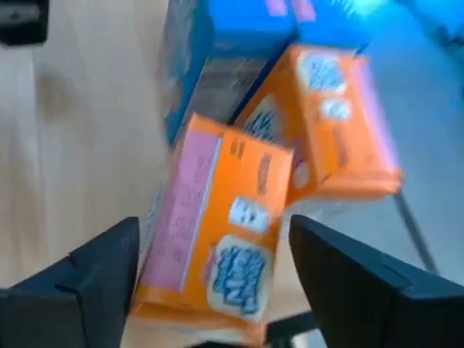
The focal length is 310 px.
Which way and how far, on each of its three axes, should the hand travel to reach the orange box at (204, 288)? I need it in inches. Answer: 0.3 inches to the left / 0.2 inches down / 1.0 inches back
